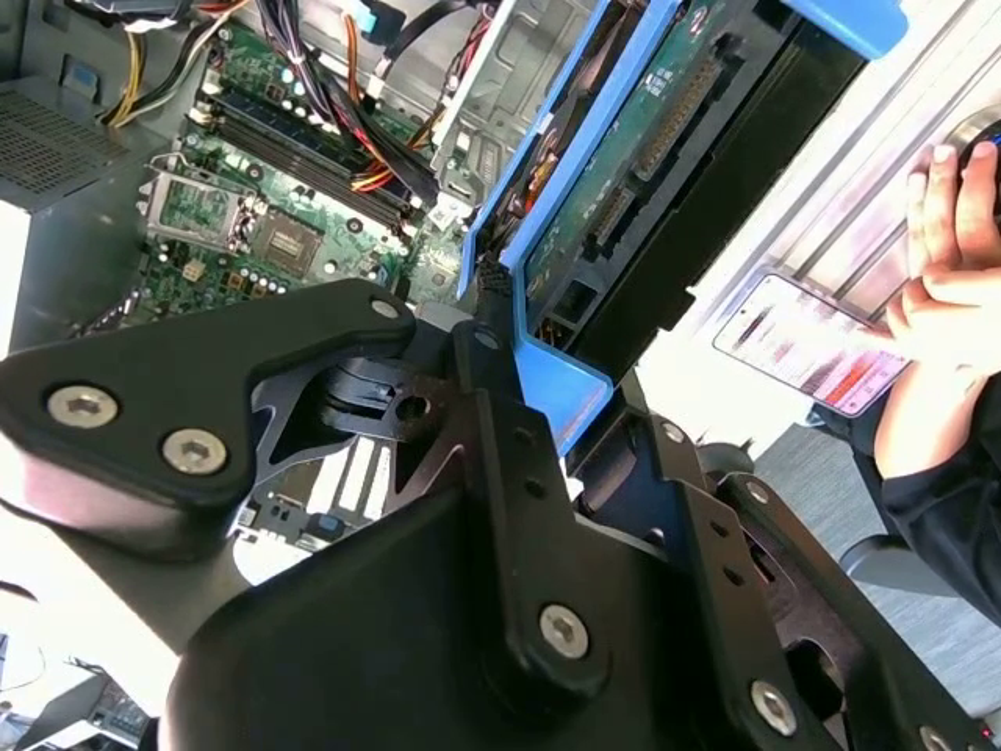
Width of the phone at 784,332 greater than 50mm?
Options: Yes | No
Yes
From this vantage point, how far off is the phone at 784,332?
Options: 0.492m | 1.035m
0.492m
